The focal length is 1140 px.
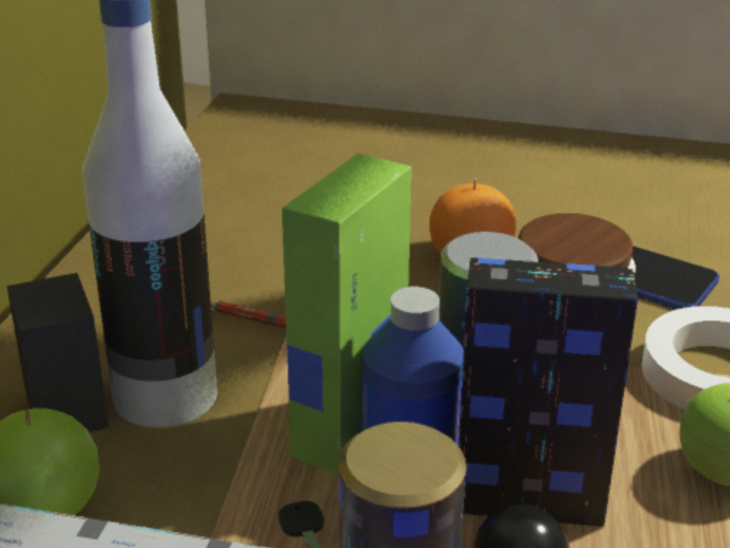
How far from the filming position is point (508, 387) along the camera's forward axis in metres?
0.675

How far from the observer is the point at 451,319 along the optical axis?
777mm

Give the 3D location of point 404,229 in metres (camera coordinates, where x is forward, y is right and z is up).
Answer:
(0.745, 0.026, 0.029)

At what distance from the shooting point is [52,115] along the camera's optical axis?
1.067 m

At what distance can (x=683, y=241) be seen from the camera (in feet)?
3.417

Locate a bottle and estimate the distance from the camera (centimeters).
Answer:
(412, 367), 69.9 centimeters

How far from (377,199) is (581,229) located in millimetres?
209

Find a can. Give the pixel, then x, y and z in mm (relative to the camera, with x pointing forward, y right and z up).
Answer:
(400, 541), at (577, 18, -135)

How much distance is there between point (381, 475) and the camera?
1.898 feet

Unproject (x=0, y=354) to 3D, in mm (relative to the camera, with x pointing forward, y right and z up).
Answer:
(883, -281, -62)

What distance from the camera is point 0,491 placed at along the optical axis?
0.681m

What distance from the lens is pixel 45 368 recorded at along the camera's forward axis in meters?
0.762

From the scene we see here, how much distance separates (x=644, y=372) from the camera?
2.816 feet
